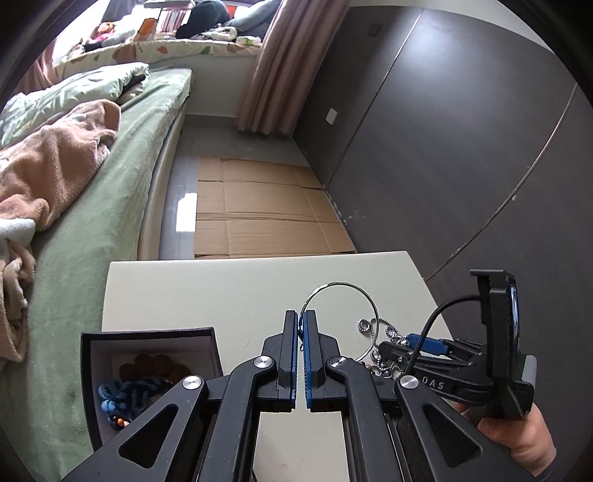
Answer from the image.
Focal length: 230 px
Quick one: depth of the square black box at 148,334? (Unit: cm)
Answer:
12.4 cm
What is the distance between the camera and the bed at 122,156? (Unit: cm)
Answer:
29.8 cm
What depth does the camera see the point at 402,316 at? (Unit: cm)
Answer:
28.1 cm
Ranking the point at 310,142 and the point at 348,72 by distance from the camera, which comes out farther?
Answer:
the point at 310,142
Where along the depth axis is the point at 225,350, counting from the camera? (Unit: cm)
Answer:
18.8 cm
